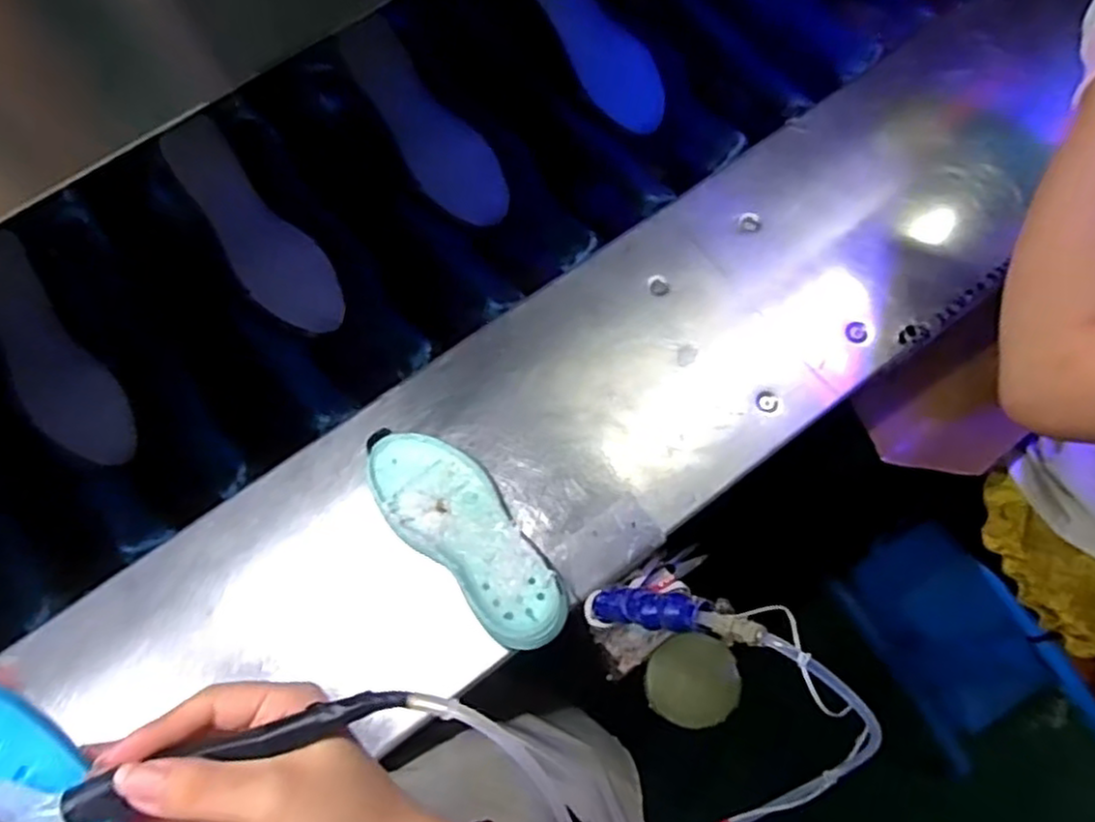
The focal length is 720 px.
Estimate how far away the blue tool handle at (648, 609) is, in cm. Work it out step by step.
Opposite edges: (587, 601), (709, 610)
True span: about 8.1 cm
Apparent span = sqrt((709 - 587)^2 + (610 - 601)^2) = 122 px
Depth = focal length * true span / apparent span = 720 * 8.1 / 122 = 47.8 cm
